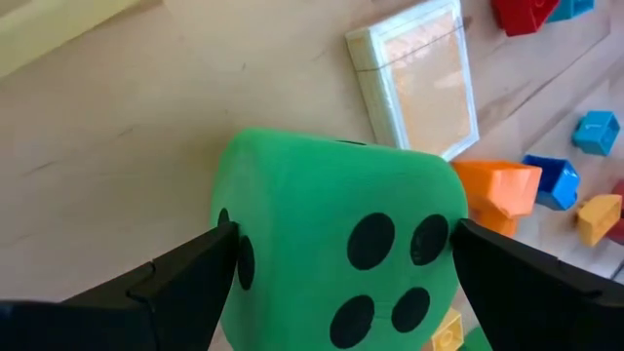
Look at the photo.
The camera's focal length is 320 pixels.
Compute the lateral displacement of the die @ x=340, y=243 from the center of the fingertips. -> 0.3 cm left
